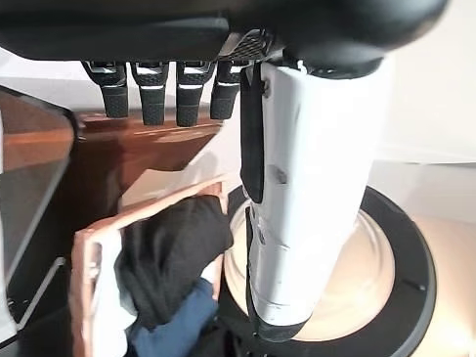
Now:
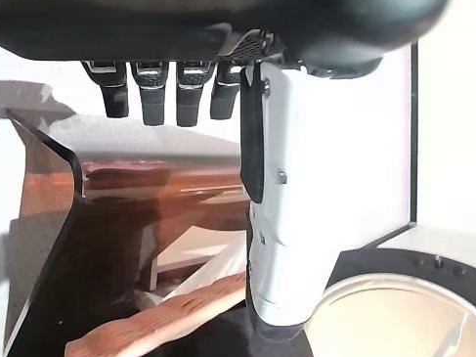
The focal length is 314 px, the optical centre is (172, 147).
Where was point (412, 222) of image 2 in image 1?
hidden
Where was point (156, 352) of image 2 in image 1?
[134, 228]
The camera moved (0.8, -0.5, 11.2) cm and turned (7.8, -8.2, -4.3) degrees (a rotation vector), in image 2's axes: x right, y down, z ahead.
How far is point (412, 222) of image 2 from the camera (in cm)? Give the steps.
Match in image 1: hidden, so can't triangulate
Estimated depth ≈ 139.1 cm
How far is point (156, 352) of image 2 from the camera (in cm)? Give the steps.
Match in image 1: (134, 228)
Lens distortion: small
Without the rotation = (134, 228) rotated by (-7.8, 8.2, 4.3) degrees = (171, 273)
Disparity in y = 273 - 352 = -79 px
Pixels from centre = 273 - 147 = 126 px
Depth = (focal length · move down - pixels from centre · move ahead) / disparity = (314 · (-0.5) - 126 · 11.2) / (-79) = (-157 - 1411.2) / (-79) = -1568.2 / (-79) = 19.9 cm
